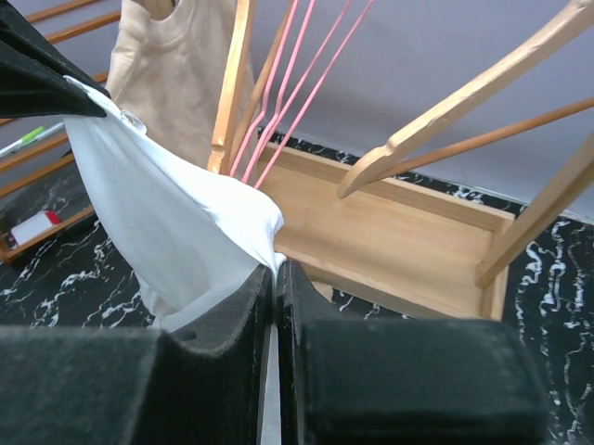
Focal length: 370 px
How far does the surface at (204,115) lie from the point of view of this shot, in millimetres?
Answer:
478 millimetres
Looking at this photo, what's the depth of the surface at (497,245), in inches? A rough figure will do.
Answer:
22 inches
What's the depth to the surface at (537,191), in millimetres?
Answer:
721 millimetres
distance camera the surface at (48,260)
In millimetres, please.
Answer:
671 millimetres
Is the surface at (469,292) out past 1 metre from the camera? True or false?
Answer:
false
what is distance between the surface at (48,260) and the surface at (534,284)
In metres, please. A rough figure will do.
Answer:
0.87 metres
